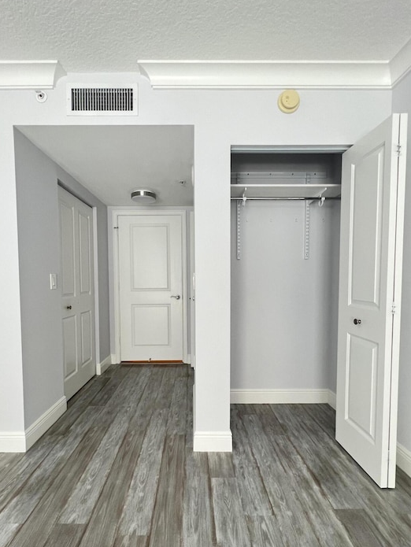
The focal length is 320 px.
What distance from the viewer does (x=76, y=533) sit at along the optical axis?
129cm

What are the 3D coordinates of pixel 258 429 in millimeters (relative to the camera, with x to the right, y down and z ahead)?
(386, 1142, 2257)

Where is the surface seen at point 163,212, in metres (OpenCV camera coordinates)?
(-0.54, -0.76, 4.04)

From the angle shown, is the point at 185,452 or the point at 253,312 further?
the point at 253,312

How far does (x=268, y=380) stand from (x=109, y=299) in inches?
89.7

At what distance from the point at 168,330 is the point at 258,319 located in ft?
5.49

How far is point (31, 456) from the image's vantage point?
6.19 ft

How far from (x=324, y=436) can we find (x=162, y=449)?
3.69 feet

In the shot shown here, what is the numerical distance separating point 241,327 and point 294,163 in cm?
144

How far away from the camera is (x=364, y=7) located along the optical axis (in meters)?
1.59

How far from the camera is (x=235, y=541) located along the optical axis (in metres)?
1.26

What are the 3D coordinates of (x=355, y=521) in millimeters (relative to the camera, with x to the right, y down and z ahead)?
(679, 1128, 1394)

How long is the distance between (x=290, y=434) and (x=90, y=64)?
2699 millimetres

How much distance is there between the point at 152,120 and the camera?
200 cm

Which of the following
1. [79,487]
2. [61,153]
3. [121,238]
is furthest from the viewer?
[121,238]

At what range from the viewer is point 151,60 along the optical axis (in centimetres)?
191

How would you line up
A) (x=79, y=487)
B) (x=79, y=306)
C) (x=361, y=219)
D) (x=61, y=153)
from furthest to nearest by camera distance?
(x=79, y=306) → (x=61, y=153) → (x=361, y=219) → (x=79, y=487)

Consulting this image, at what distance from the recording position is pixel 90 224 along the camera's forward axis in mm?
3555

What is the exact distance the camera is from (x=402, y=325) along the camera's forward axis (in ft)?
6.23

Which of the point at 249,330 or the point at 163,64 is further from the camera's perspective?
the point at 249,330

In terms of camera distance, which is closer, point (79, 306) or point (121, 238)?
point (79, 306)

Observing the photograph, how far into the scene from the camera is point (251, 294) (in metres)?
2.73

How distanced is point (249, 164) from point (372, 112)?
3.04ft
